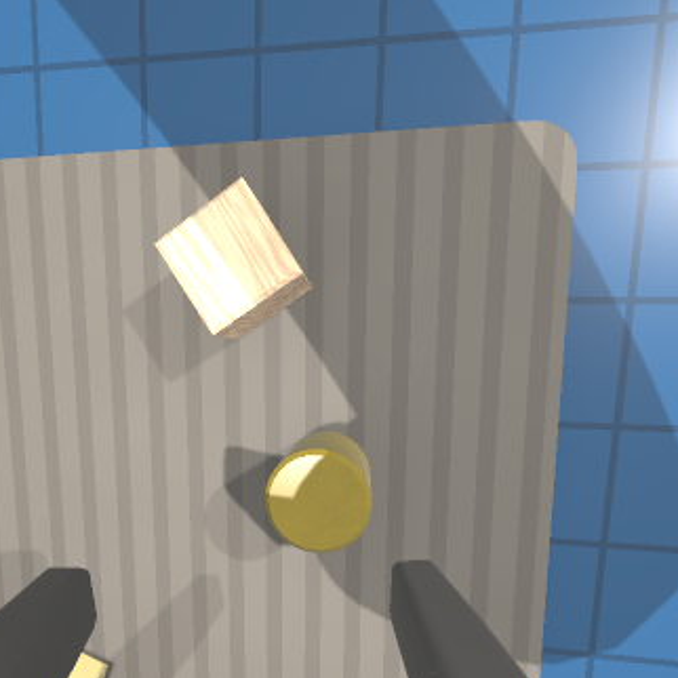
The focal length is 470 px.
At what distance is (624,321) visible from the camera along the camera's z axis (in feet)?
0.540

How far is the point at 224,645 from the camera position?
16.1cm

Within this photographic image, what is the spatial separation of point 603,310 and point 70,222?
18.8 cm

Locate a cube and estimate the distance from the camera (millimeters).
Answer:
[232, 264], 136 millimeters

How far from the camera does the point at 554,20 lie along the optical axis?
0.171 meters

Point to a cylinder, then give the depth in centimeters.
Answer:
(321, 493), 12.7 centimeters

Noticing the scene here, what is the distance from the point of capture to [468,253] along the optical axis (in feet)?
0.543

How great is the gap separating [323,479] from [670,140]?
0.486ft

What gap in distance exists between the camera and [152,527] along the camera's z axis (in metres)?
0.165

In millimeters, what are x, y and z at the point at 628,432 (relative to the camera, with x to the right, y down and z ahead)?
(95, 34, 162)

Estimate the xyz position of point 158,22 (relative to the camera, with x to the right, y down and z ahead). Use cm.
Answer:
(-6.4, -10.5, 17.7)

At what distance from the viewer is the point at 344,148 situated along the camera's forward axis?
169 mm

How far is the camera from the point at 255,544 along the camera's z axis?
0.163 meters

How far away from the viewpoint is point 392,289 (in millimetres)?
166
